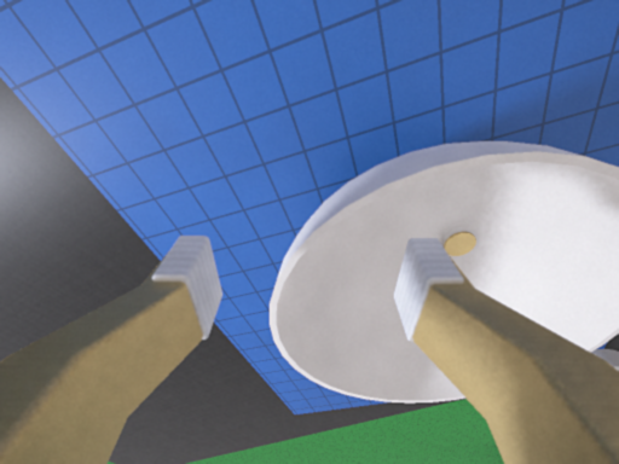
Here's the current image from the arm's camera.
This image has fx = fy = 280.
Q1. Where is the bowl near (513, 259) left-right relative to the gripper fingers, and how far?
A1. 123 mm to the right

Q2. What's the along-axis gap between the gripper tips and the coin?
A2. approximately 75 mm

Q3. From fingertips to point (71, 99), what's the distance?
A3. approximately 144 mm

Q4. left/right distance from the fingertips to the coin
A4. 95 mm to the right

Q5. What distance is point (369, 325) from the robot's fingertips?
A5. approximately 130 mm

Q6. which way to nudge the arm for point (289, 428), left or right
A6. left

